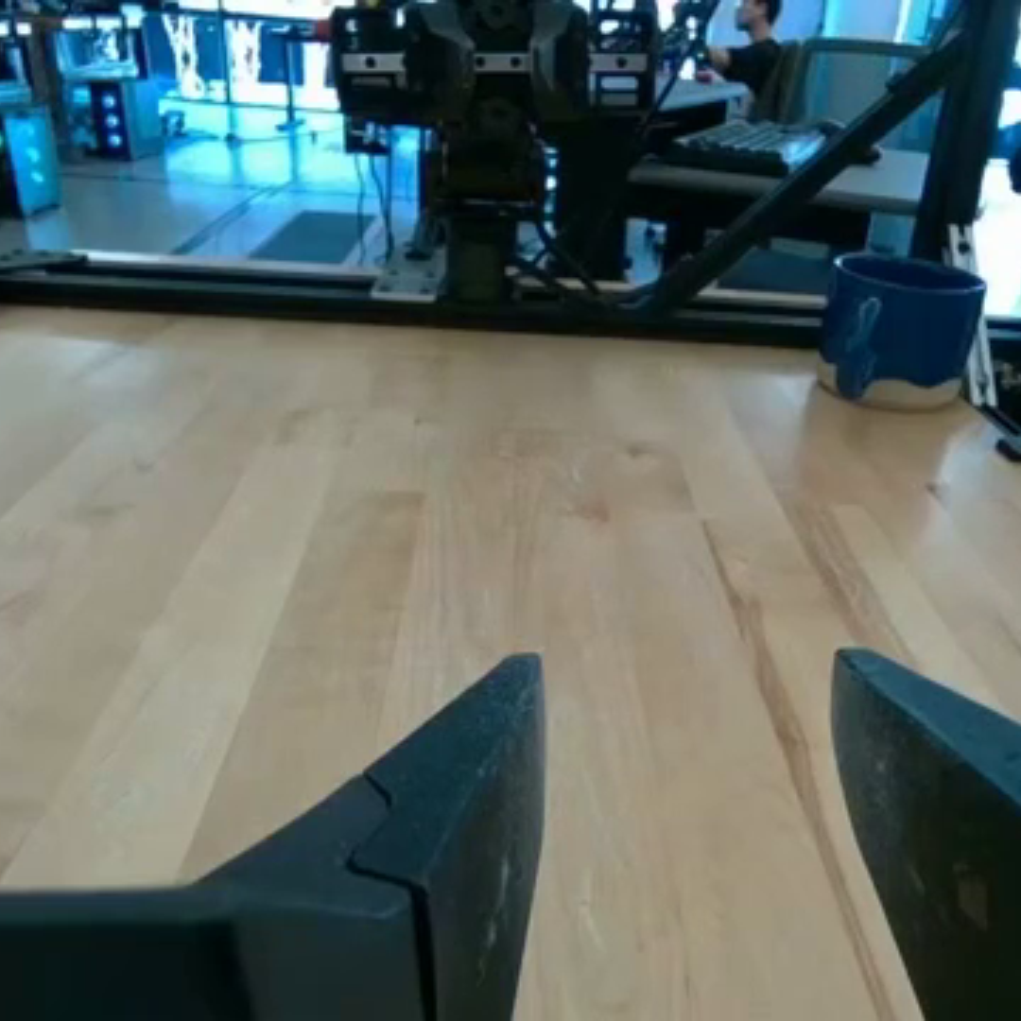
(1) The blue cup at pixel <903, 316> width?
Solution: I'd estimate 9.7 centimeters.
